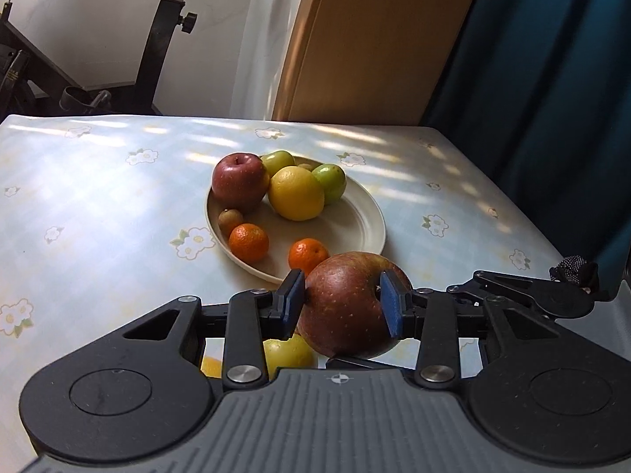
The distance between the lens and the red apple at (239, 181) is 0.306 m.
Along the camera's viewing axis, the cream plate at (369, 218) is 0.383 m out.
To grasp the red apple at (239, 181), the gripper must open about 0.059 m.
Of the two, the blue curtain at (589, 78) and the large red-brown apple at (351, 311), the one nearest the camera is the large red-brown apple.
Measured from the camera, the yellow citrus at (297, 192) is 0.331 m away.
